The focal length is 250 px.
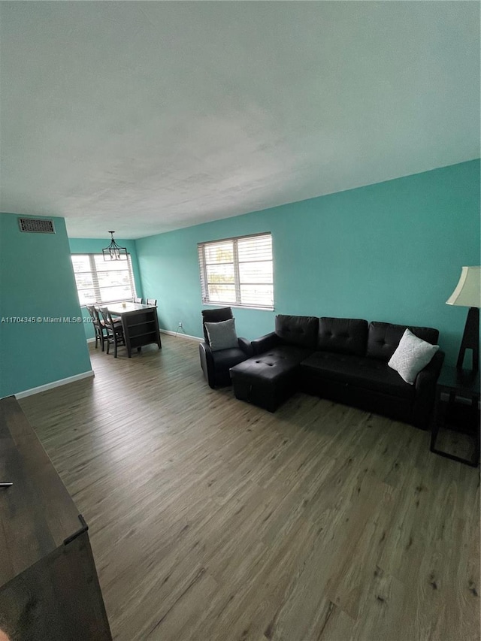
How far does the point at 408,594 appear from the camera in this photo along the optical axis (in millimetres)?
1250

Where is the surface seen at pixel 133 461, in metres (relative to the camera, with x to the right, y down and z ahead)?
(-0.98, 1.29, 2.25)

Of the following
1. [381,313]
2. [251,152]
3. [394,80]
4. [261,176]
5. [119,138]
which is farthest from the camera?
[381,313]

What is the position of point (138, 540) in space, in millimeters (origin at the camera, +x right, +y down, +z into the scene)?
(-651, 1408, 1571)

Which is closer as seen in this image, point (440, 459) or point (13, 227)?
point (440, 459)

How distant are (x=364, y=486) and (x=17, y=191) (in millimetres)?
4232

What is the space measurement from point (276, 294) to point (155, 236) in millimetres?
3917

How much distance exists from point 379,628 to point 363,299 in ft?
9.70

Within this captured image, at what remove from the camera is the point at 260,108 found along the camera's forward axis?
56.6 inches

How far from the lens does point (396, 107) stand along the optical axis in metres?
1.51

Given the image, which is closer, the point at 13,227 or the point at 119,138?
the point at 119,138

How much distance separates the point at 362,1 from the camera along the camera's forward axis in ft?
2.90

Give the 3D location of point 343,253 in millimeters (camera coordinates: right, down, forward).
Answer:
(1421, -926, 3404)

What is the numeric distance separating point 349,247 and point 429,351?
1.64 m

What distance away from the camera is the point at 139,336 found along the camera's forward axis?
17.7 ft

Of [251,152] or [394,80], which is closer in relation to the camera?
[394,80]

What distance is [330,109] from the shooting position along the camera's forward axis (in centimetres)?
149

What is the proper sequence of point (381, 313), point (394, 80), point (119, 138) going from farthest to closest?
point (381, 313), point (119, 138), point (394, 80)

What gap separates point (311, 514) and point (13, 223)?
4799 mm

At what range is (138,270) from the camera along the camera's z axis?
716cm

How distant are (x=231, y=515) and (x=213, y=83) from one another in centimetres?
256

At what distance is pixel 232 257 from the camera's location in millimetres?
4863

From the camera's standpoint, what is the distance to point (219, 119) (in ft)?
5.00
